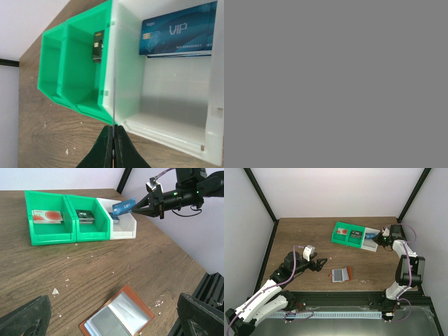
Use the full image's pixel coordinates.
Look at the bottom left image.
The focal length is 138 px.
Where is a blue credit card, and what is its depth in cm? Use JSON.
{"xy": [123, 207], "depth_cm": 48.1}
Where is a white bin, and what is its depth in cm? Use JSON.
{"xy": [123, 233], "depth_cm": 51.4}
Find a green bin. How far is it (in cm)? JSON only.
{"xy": [89, 234], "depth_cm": 44.1}
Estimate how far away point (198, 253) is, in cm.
68.9
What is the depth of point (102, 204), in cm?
56.5
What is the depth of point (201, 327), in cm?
7.4
